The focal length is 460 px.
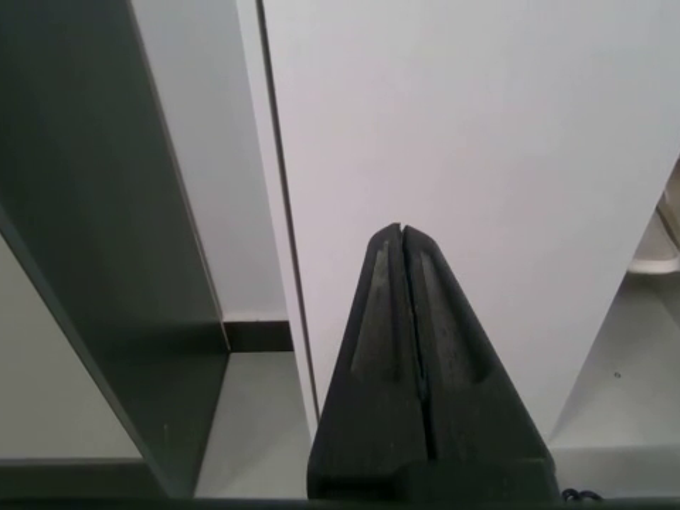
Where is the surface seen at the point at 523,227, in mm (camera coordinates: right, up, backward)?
(124, 19, -318)

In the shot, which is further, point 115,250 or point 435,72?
point 115,250

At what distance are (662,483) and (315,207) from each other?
59.5 cm

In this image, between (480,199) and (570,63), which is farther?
(480,199)

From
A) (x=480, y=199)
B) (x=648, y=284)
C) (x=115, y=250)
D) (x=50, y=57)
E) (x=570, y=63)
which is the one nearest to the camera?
(x=570, y=63)

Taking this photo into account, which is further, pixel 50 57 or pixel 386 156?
pixel 50 57

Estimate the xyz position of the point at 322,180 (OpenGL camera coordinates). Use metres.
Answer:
(-0.011, 0.046, -0.298)

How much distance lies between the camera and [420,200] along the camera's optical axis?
30.6 centimetres

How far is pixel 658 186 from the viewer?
29.5 cm

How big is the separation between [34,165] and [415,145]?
27.3 cm

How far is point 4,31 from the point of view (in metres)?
0.33

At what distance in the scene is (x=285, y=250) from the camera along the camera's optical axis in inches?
13.05

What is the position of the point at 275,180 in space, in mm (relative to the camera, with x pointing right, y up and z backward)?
(-39, 46, -297)

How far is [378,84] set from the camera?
0.26 m

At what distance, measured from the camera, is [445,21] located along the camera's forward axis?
0.786 ft

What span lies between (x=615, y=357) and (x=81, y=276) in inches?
23.68

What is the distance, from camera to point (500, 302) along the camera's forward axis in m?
0.36

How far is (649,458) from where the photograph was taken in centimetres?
52.9

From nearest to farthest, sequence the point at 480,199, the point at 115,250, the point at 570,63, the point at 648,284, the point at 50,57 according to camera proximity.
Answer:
the point at 570,63 < the point at 480,199 < the point at 50,57 < the point at 115,250 < the point at 648,284

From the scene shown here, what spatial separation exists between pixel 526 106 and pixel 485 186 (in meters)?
0.05

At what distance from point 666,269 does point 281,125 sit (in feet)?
1.14

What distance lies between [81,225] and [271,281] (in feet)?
1.09

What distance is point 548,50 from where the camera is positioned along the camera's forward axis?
24.7cm
